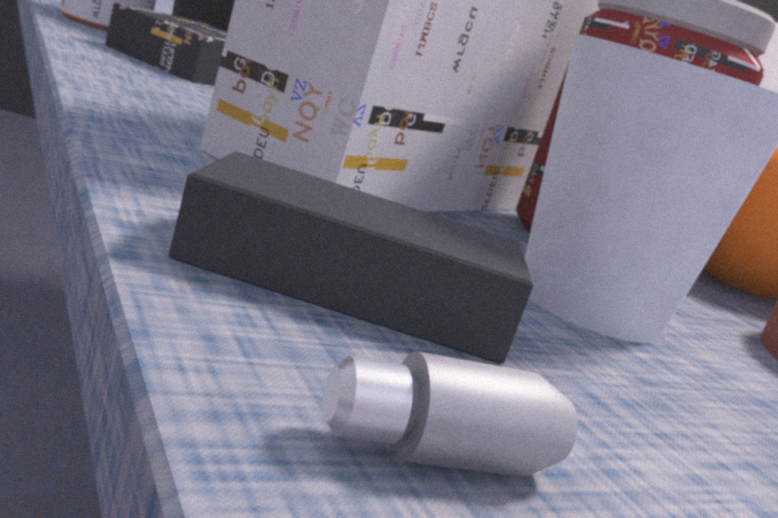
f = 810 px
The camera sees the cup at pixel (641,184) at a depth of 23.1 centimeters.
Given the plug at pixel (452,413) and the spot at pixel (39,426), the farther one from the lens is the spot at pixel (39,426).
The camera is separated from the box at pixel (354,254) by 19.4 centimeters.
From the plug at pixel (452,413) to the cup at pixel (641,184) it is 12.5 centimeters.
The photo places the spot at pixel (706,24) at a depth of 30.8 centimeters.
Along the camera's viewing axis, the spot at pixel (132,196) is 23.7 centimeters out.
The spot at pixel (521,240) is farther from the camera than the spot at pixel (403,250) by 14.9 centimeters.
